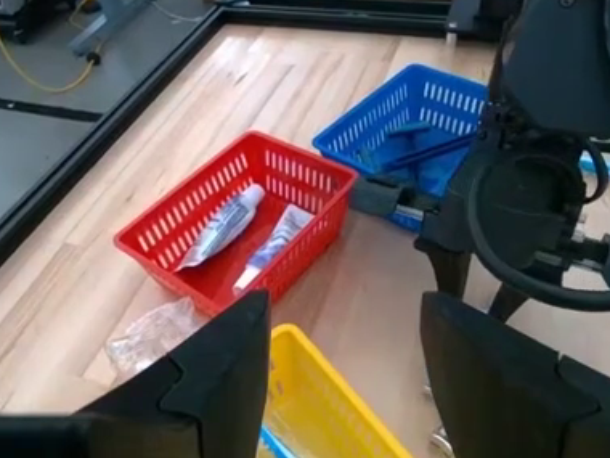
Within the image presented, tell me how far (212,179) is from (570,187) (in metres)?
0.262

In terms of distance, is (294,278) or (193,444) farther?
(294,278)

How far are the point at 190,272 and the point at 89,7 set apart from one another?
2960mm

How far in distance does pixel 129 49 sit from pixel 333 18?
2146mm

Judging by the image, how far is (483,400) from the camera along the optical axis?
3.04 inches

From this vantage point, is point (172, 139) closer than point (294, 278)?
No

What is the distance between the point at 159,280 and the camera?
36.1 centimetres

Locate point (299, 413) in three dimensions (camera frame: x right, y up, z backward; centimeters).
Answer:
(-0.3, -10.8, -30.2)

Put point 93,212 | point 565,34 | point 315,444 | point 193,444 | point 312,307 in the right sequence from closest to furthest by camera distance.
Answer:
point 193,444 → point 565,34 → point 315,444 → point 312,307 → point 93,212

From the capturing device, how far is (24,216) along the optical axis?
17.48 inches

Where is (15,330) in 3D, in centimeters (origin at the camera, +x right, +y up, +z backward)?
(-21.3, -7.4, -37.7)

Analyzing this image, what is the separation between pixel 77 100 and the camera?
7.275ft

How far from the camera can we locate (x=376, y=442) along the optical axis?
251 millimetres

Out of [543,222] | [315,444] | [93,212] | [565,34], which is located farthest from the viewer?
[93,212]

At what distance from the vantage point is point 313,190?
415 millimetres

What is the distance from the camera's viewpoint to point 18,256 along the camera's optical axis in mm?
430

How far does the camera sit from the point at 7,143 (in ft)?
6.681

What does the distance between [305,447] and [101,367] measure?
156 mm

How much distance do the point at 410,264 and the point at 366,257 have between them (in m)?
0.033

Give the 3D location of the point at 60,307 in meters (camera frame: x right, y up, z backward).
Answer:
(-0.185, -0.060, -0.390)

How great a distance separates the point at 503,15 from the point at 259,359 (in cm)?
61.1

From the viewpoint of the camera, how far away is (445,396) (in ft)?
0.302

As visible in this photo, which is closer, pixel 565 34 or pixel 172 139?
pixel 565 34
